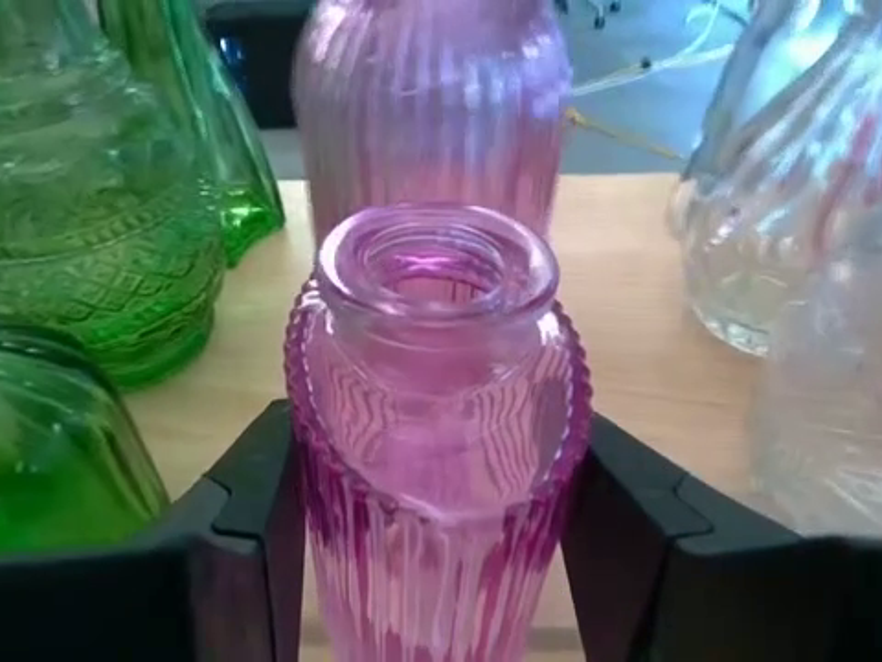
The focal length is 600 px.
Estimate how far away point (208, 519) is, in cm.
6.5
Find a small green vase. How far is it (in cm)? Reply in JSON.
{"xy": [61, 186], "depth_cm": 13.4}
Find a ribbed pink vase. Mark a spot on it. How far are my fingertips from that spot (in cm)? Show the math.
Where the fingertips would meet: at (438, 430), depth: about 10.9 cm
Ribbed pink vase: at (438, 359), depth: about 8.3 cm
Ahead = object depth - fingertip depth = 8.3 - 10.9 = -2.6 cm
Right of the fingertips: about -0.3 cm
Down from the fingertips: about -1.4 cm
Total distance = sqrt(ahead^2 + right^2 + down^2) = sqrt((-2.6)^2 + (-0.3)^2 + (-1.4)^2) = 3.0 cm
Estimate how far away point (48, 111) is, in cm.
12.9
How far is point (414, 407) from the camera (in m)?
0.084
